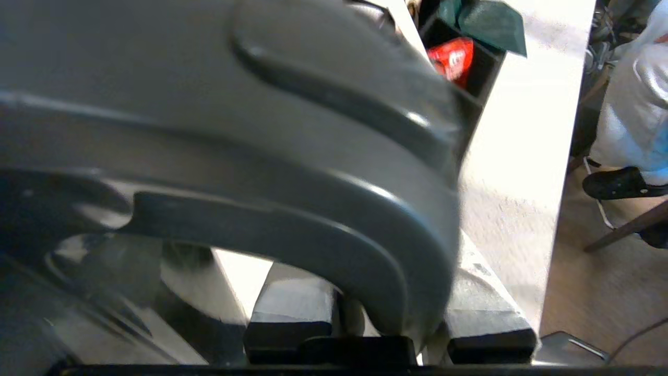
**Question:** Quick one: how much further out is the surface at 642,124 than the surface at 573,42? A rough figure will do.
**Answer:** 62 cm

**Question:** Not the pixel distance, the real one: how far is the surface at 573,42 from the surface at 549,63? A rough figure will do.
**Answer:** 9 cm

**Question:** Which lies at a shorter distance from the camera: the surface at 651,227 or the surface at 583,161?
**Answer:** The surface at 651,227

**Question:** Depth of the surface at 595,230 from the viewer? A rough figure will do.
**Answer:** 142 cm

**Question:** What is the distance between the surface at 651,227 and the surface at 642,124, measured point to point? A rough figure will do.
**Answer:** 38 cm

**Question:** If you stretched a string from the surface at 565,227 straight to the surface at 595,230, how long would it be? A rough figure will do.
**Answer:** 14 cm

